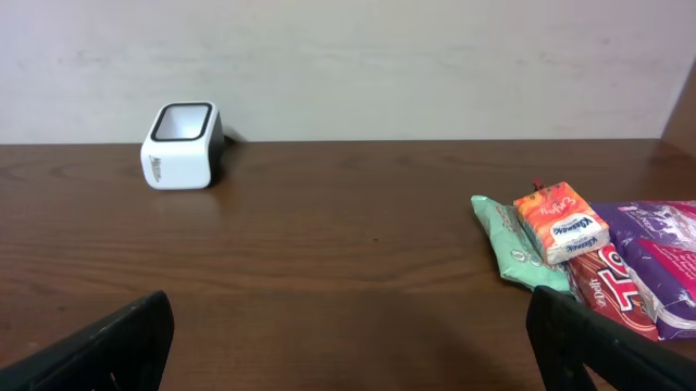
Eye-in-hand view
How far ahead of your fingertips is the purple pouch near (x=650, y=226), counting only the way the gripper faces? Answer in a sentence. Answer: In the pointing direction, the distance still to close between the jaws and the purple pouch is 8.0 inches.
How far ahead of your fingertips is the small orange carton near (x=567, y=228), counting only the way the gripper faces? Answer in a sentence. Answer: In the pointing direction, the distance still to close between the jaws and the small orange carton is 7.7 inches.
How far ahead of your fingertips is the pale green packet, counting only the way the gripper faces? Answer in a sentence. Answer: In the pointing direction, the distance still to close between the jaws and the pale green packet is 7.3 inches.
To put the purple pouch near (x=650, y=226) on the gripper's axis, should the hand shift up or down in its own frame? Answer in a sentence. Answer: In the tool frame, the vertical direction toward the purple pouch near (x=650, y=226) is down.
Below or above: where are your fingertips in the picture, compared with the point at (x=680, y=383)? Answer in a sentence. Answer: In the picture, the fingertips are above the point at (x=680, y=383).
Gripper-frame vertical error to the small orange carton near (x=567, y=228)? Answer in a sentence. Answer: The up/down move of the end effector in its own frame that lines it up with the small orange carton near (x=567, y=228) is 3.3 inches down.
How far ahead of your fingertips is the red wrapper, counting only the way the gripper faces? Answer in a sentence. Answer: In the pointing direction, the distance still to close between the jaws and the red wrapper is 6.0 inches.
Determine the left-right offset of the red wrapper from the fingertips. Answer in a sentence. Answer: The lateral shift required before the jaws line up with the red wrapper is 8.2 inches to the right.
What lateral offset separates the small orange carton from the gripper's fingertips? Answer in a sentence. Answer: The horizontal offset in the image from the tool tip to the small orange carton is 7.6 inches to the right.
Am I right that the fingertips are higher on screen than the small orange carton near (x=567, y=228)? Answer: No.
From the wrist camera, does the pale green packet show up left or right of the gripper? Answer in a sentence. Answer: Compared with the jaws, the pale green packet is off to the right.
